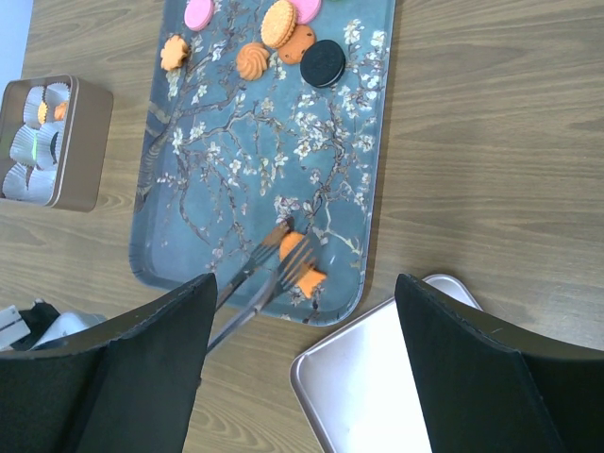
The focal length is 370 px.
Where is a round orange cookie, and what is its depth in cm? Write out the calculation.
Position in the image: (303, 38)
Opposite edges: (283, 62), (310, 28)
Apparent span = sqrt((310 - 283)^2 + (62 - 28)^2) = 43 px
Physical span: about 4.2 cm
Distance = focal length * physical span / apparent span = 370 * 4.2 / 43 = 36.1 cm
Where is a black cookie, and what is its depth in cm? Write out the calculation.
Position in the image: (324, 60)
Opposite edges: (306, 81), (340, 47)
Apparent span = sqrt((340 - 306)^2 + (81 - 47)^2) = 48 px
Physical span: about 4.6 cm
Distance = focal length * physical span / apparent span = 370 * 4.6 / 48 = 35.5 cm
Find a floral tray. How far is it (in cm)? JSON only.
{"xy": [242, 155], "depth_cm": 41.0}
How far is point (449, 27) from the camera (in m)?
0.33
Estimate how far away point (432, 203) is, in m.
0.32
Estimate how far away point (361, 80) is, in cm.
35.5
